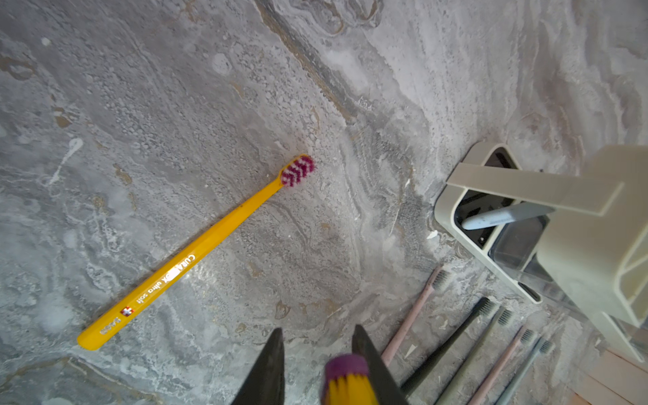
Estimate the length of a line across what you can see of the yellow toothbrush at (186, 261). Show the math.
Actual size ≈ 17.6 cm
Edges: (82, 347), (311, 158)
Size in pixels = sqrt((311 - 82)^2 + (347 - 158)^2) = 297 px
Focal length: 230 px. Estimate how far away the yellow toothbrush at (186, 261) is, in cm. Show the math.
Depth = focal length * actual size / size in pixels = 230 * 17.6 / 297 = 13.6 cm
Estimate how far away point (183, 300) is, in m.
0.158
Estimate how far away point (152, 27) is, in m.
0.116
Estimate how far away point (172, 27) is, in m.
0.119
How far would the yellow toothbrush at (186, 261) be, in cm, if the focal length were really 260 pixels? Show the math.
Depth = focal length * actual size / size in pixels = 260 * 17.6 / 297 = 15.4 cm
